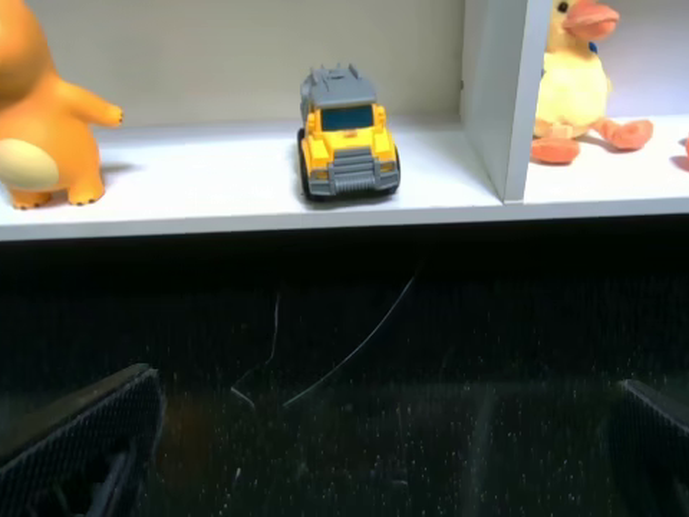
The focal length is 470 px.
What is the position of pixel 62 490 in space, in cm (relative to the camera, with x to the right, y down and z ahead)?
(-4.3, 3.6, 7.2)

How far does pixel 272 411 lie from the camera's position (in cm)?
28.8

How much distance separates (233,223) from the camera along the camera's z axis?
310 mm

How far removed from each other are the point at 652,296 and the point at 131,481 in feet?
1.254

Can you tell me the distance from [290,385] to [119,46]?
0.350 metres

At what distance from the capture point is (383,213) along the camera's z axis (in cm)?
30.3

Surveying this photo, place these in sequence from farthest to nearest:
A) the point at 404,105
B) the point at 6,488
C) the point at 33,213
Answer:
the point at 404,105 → the point at 33,213 → the point at 6,488

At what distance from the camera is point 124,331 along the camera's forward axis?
1.196 ft

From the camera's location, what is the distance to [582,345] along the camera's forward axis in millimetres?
314

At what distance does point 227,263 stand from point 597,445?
0.324 m

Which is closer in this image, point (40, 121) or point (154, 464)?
point (154, 464)

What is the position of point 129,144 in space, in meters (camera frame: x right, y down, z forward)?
(-0.198, -0.105, 0.434)

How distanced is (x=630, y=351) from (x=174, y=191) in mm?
338

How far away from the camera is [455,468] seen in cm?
24.5

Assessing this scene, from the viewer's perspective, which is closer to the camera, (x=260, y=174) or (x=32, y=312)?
(x=260, y=174)

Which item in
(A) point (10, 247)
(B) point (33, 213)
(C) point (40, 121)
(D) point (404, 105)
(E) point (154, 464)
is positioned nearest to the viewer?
(E) point (154, 464)

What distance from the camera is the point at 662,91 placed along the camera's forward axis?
405 millimetres

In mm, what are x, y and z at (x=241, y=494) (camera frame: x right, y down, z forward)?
(-53, 123, 244)

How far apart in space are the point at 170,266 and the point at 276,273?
4.16 inches

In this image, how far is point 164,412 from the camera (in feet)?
0.960

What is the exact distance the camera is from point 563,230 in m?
0.440

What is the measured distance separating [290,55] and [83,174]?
20.9 centimetres

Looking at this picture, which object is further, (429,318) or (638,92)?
(638,92)
